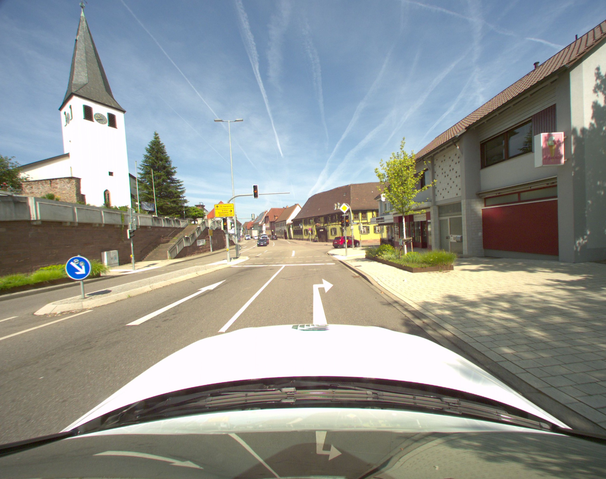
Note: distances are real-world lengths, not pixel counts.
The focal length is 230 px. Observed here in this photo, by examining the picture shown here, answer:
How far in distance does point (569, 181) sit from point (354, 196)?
127 ft

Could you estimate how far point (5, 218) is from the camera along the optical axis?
36.9 feet

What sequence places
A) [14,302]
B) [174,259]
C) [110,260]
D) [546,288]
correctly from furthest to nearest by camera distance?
1. [174,259]
2. [110,260]
3. [14,302]
4. [546,288]

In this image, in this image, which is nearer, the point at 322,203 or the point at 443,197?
the point at 443,197

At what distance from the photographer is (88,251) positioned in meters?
16.6

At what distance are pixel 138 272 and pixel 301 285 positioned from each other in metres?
14.4

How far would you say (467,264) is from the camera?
888cm

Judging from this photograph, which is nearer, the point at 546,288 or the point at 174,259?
the point at 546,288

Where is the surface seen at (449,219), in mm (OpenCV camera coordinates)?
(7974, -1018, 12685)

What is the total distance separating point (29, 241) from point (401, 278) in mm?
19116

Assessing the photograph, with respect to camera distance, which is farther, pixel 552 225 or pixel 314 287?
pixel 552 225

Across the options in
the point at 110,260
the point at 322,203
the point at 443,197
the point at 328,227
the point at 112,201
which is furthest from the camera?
the point at 322,203

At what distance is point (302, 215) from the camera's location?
61584mm

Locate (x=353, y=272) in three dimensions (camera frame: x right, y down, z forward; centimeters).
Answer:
(203, 149, 988)

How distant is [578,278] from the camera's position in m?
5.69

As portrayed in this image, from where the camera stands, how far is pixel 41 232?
13.2 metres

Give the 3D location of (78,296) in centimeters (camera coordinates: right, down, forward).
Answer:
(-744, 188, 737)

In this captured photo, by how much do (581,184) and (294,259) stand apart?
1504 cm

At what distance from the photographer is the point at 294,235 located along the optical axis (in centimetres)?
6776

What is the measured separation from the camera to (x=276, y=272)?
35.6 ft

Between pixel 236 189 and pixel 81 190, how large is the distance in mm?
16227

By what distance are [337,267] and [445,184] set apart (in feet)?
25.0

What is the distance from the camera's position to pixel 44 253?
1325cm
